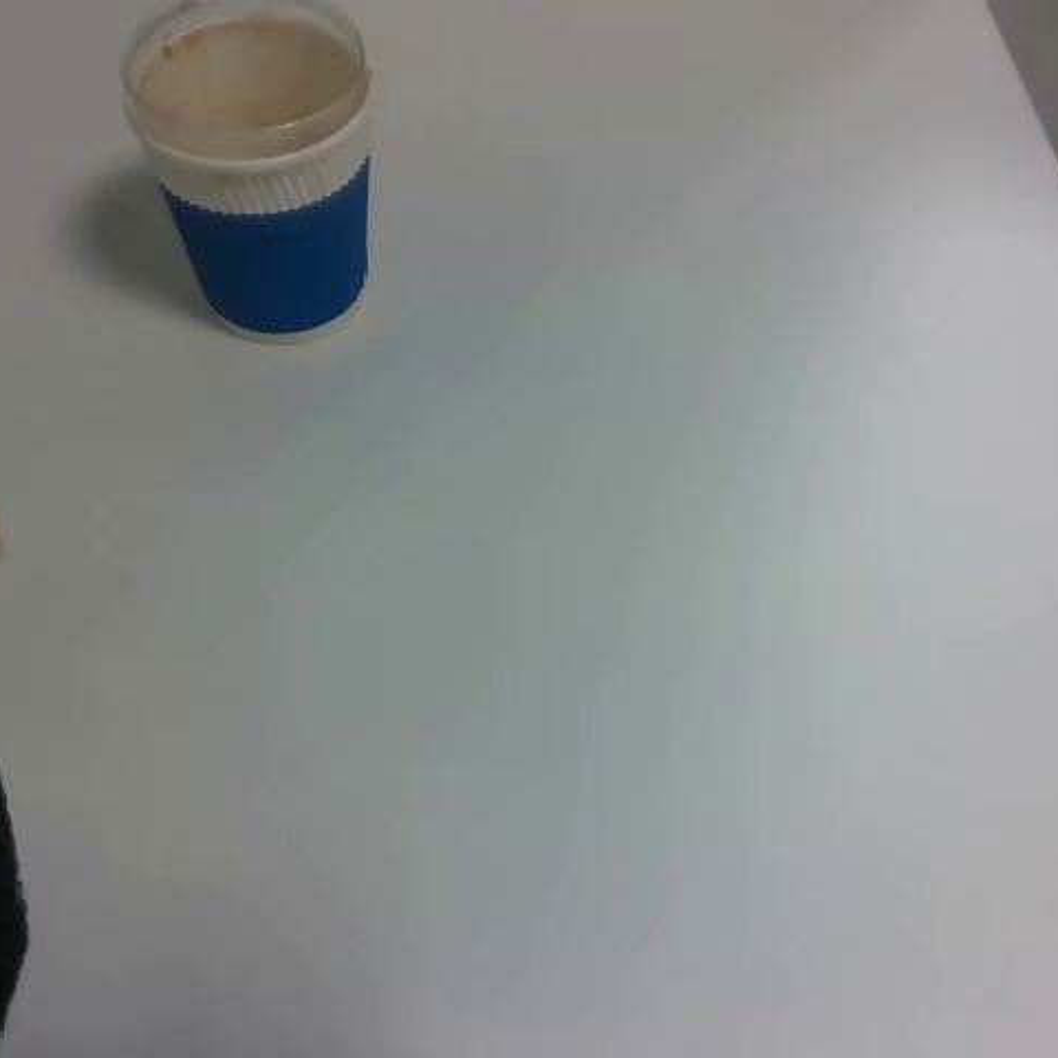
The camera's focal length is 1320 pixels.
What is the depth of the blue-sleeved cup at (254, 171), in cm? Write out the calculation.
Physical size ≈ 6.6 cm
Endpoints: (155, 171), (369, 171)
Size in pixels = 369 − 155 = 214 px
Depth = focal length × physical size / size in pixels = 1320 × 6.6 / 214 = 40.7 cm
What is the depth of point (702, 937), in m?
0.34
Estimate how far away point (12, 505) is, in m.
0.41
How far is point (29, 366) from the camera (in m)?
0.45
